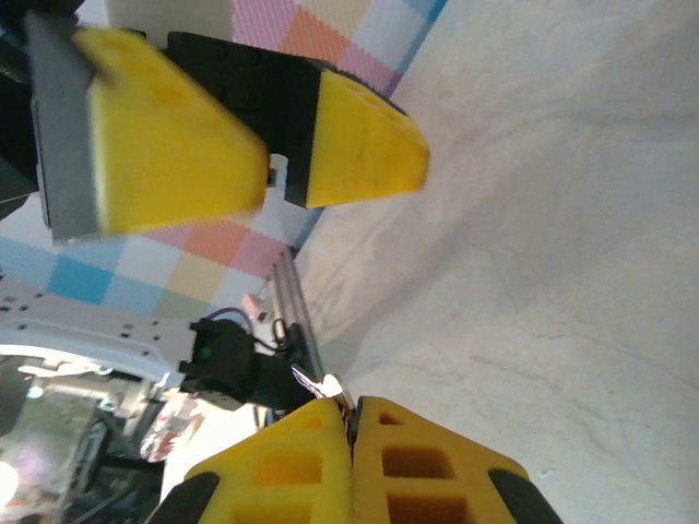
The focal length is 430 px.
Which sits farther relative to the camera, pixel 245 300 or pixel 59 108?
pixel 245 300

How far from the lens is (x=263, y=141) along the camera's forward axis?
0.621 feet

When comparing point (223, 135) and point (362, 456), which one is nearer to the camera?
point (362, 456)

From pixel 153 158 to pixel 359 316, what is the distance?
401 millimetres

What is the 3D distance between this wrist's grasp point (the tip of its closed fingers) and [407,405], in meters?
0.286

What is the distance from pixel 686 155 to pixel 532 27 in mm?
228

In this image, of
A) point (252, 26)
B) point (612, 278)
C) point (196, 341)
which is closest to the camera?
point (612, 278)

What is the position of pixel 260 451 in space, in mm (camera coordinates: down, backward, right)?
(31, -70, -14)

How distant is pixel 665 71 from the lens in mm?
269

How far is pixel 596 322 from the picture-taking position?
0.250 meters

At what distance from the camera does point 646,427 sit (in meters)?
0.210

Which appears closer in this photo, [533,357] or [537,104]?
[533,357]

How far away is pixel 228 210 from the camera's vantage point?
9.7 centimetres

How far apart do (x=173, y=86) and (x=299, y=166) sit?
0.305 feet

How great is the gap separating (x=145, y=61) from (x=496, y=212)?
0.996 ft

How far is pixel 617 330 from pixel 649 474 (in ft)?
0.240

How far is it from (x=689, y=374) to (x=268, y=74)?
0.780 feet

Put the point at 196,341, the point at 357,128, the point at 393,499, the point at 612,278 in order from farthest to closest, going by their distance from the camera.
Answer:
1. the point at 196,341
2. the point at 612,278
3. the point at 357,128
4. the point at 393,499

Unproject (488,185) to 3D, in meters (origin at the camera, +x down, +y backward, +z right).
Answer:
(-0.069, -0.374, 0.126)

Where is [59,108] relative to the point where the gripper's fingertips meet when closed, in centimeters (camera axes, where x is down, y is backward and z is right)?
(-7.0, -0.4, -6.6)

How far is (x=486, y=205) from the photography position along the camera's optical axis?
36.8cm

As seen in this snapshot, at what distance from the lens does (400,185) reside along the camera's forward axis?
161 millimetres

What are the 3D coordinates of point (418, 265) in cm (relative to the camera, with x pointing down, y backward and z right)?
(0.2, -42.0, 7.3)

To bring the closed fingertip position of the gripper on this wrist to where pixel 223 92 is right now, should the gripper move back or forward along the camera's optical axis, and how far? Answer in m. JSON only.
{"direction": "forward", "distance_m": 0.073}

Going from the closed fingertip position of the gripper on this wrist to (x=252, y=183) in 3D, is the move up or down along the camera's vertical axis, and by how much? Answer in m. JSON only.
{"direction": "up", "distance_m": 0.053}

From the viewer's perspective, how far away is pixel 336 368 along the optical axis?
1.578ft

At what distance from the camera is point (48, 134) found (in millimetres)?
104
